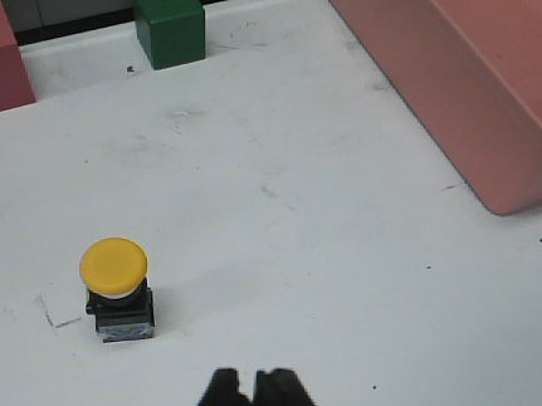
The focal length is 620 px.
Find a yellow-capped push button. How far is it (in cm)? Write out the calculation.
Location: (113, 267)
Endpoints: (79, 267), (146, 267)
Apparent size = 146 - 79 = 67 px
Actual size ≈ 3.7 cm
Distance = focal length * actual size / apparent size = 620 * 3.7 / 67 = 34.2 cm
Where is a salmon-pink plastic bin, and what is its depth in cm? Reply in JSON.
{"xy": [538, 93], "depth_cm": 55.2}
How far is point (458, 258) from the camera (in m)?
0.461
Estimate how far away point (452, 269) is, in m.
0.455
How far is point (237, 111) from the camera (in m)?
0.522
